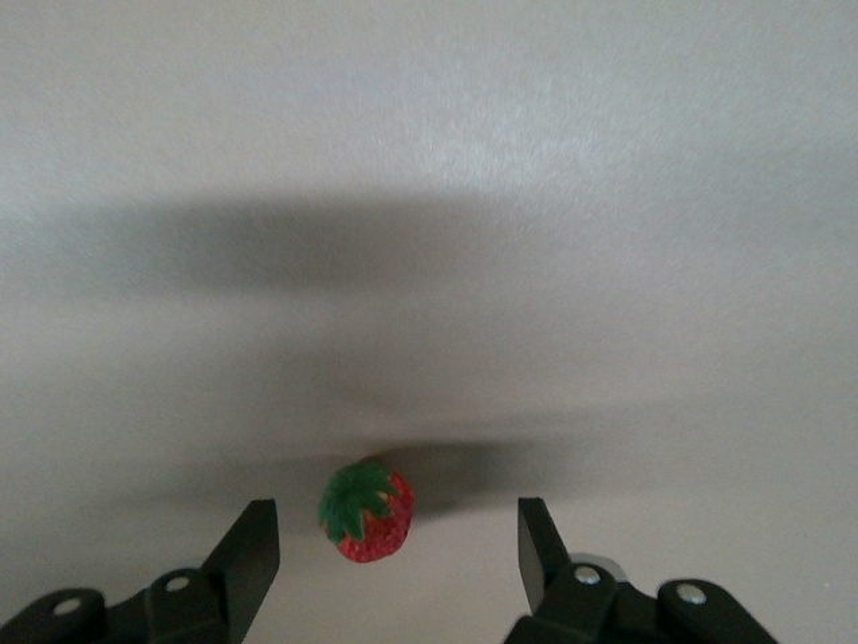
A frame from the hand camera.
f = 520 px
Give me the width of the small red strawberry, please. A rough figure will do. Reply in plain English.
=> Around 3 cm, I'd say.
Can you tell how far the small red strawberry is from the camera? A rough figure will do. Reply in plain English.
=> About 17 cm from the camera.
